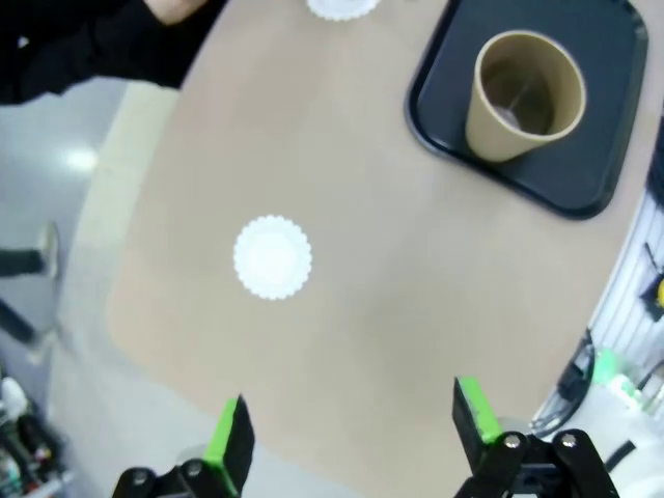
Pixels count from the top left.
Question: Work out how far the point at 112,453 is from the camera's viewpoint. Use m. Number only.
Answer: 1.681

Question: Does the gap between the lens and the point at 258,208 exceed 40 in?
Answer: No.

